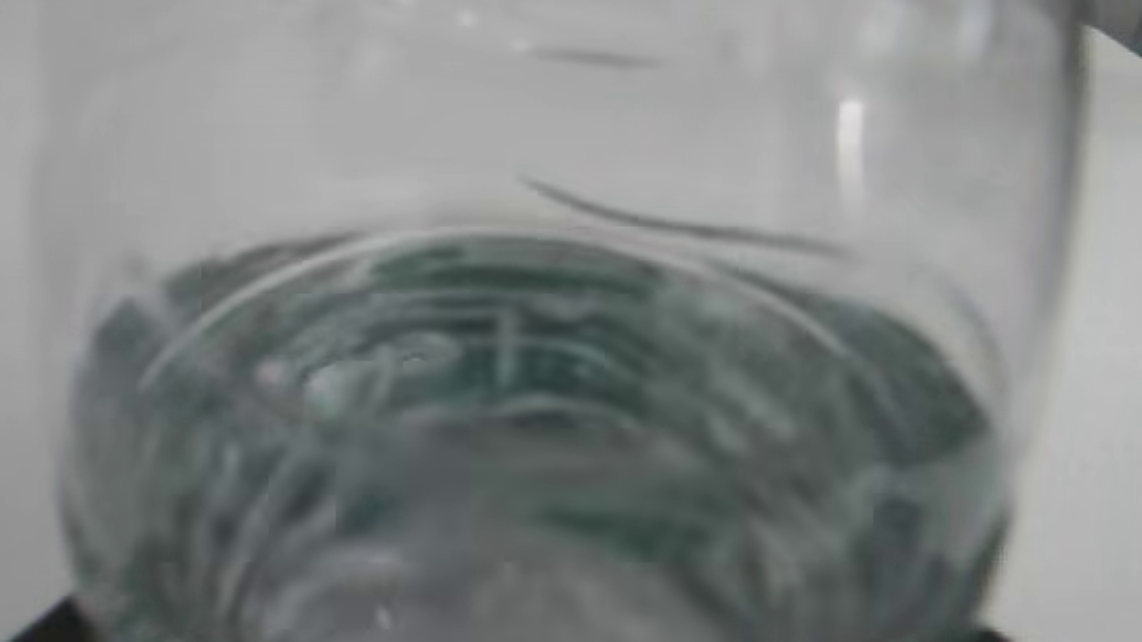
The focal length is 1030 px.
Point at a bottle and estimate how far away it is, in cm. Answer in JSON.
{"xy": [561, 154], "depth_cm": 31.6}
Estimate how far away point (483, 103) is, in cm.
34.1
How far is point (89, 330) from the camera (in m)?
0.23
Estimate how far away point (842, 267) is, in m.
0.27
